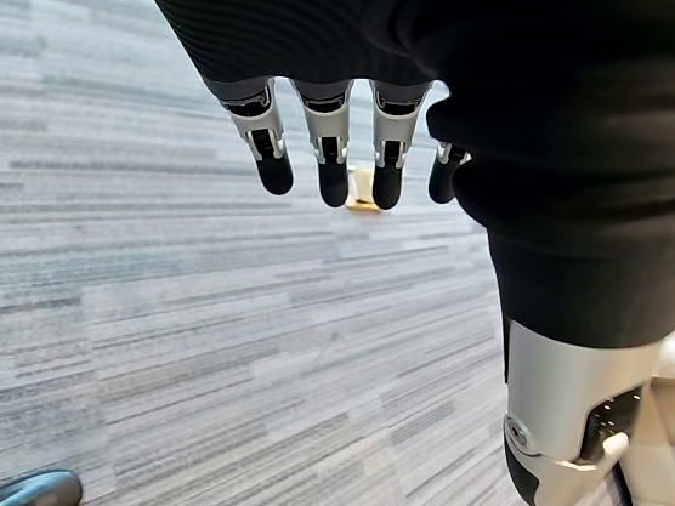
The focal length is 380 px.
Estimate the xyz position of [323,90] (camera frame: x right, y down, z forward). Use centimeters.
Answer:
(-0.4, -5.2, 12.4)

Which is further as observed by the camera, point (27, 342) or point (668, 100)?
point (27, 342)

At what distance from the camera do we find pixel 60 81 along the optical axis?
623 mm

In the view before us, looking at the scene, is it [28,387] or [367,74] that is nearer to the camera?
[367,74]

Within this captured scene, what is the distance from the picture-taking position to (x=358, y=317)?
0.80m

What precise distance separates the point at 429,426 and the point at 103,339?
0.66m

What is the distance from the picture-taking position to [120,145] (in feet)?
2.10

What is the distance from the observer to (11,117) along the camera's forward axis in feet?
1.89

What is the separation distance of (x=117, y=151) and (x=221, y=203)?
17.3cm

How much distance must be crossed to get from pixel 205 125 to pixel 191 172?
105 millimetres

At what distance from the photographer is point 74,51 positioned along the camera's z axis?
0.65 metres

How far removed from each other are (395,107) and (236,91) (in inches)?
2.05

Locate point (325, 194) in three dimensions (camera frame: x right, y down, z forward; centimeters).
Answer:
(-0.5, -2.9, 19.2)

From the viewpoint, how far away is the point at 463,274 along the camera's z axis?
3.381ft

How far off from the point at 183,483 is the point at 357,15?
25.60 inches

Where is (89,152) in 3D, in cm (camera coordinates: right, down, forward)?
(-38.0, -15.4, 61.3)

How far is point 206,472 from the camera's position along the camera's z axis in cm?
56.5

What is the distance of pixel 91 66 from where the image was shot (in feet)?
2.14

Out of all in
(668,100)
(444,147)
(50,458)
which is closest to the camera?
(668,100)

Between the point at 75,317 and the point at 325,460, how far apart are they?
46.5 centimetres

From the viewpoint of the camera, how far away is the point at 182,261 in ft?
2.08

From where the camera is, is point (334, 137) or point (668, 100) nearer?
point (668, 100)

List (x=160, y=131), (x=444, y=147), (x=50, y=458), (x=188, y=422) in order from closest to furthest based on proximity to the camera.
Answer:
(x=444, y=147) < (x=50, y=458) < (x=188, y=422) < (x=160, y=131)
